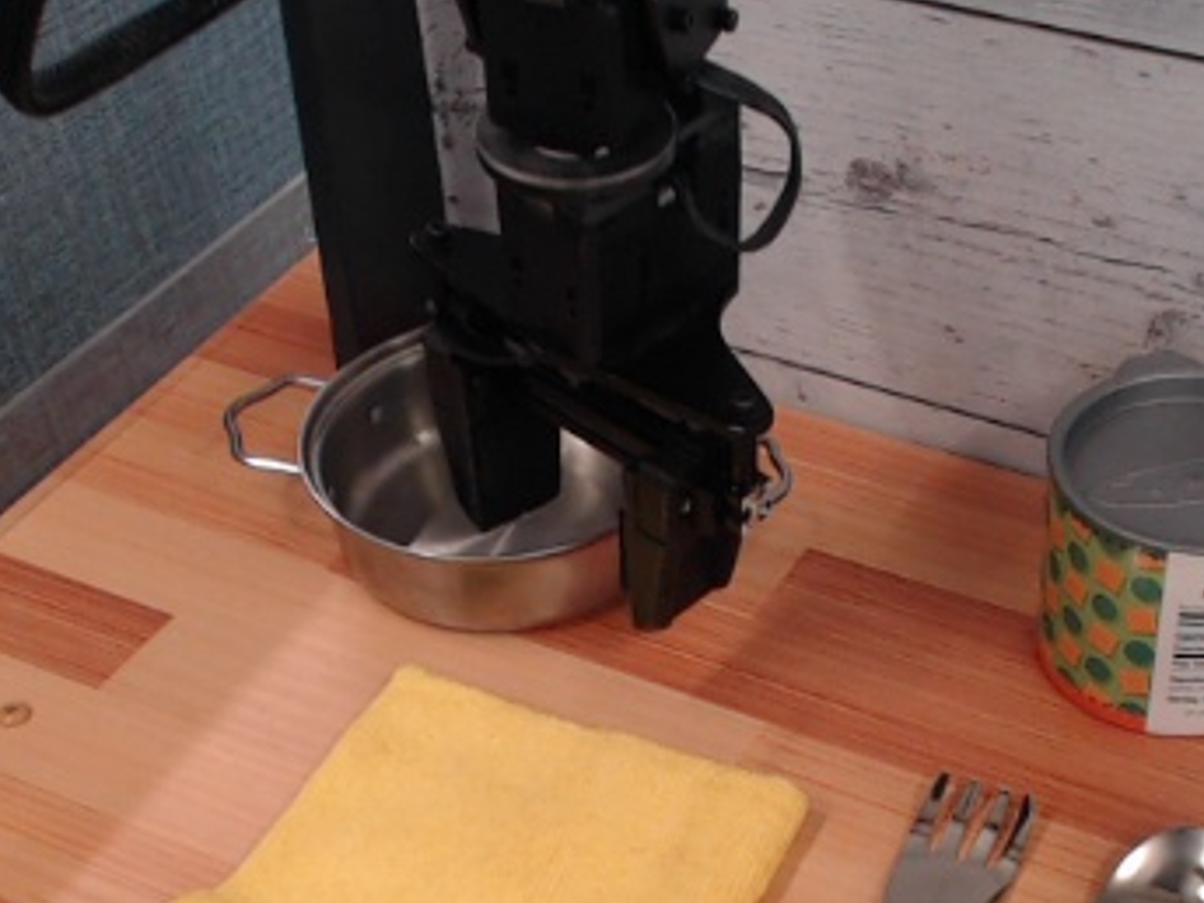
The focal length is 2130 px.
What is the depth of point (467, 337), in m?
0.474
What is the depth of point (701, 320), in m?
0.454
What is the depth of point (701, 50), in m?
0.417
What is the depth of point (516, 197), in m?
0.428
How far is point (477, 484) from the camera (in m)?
0.496
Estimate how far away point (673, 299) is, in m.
0.451
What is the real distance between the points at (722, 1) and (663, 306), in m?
0.062
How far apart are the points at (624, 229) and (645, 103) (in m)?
0.025
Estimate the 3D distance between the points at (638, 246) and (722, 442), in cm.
4.3
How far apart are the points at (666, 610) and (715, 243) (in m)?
0.080
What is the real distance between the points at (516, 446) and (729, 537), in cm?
6.1
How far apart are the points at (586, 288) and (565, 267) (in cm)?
0.6
